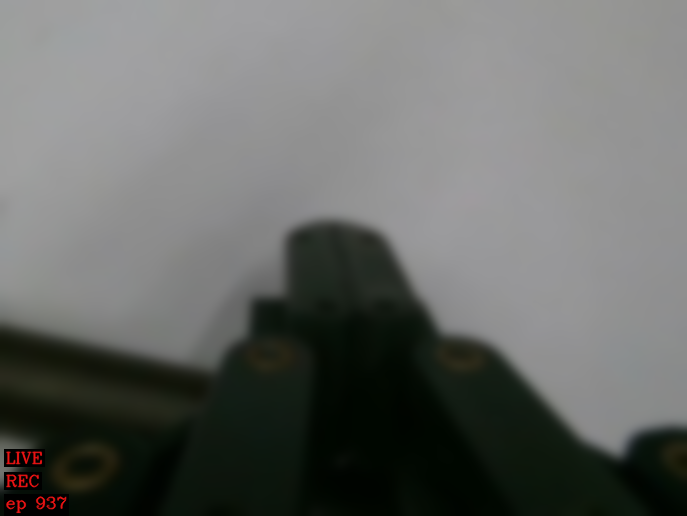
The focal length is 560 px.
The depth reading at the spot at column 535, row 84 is 141 mm.
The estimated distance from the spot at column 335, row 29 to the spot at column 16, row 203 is 85 mm.
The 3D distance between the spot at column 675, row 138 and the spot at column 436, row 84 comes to 57 mm.
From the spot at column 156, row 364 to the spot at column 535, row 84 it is 110 mm.
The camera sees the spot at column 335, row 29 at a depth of 140 mm.
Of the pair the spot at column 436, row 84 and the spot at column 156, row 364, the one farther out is the spot at column 436, row 84.
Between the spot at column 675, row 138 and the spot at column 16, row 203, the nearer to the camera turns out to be the spot at column 16, row 203.
